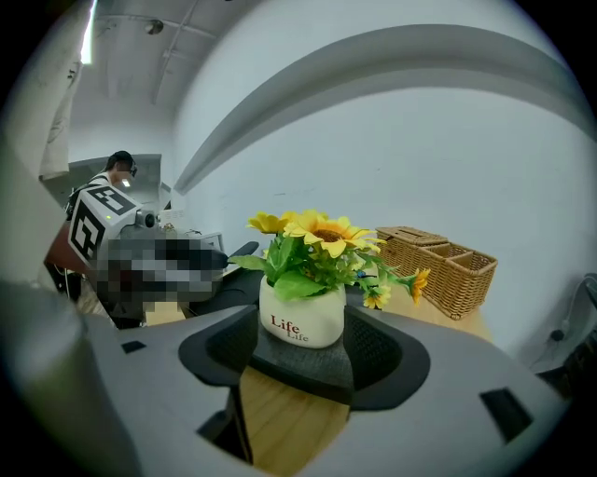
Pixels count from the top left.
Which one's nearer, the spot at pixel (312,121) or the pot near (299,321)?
the pot near (299,321)
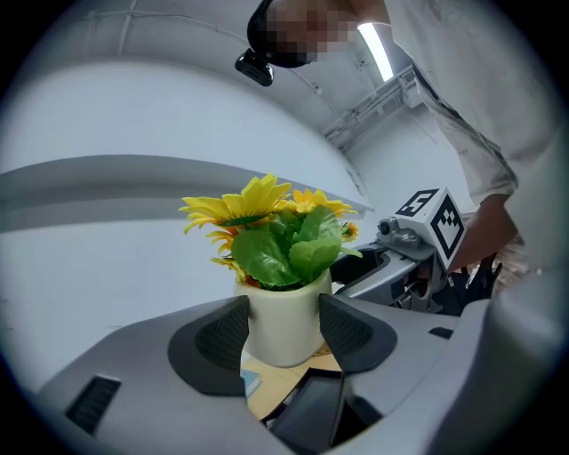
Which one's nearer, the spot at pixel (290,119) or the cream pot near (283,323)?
the cream pot near (283,323)
